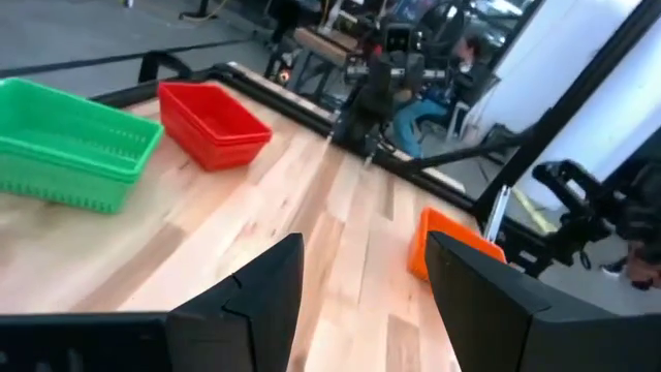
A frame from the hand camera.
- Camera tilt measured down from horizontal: 29 deg
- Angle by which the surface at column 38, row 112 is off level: 89 deg
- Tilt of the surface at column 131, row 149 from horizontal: 74 deg
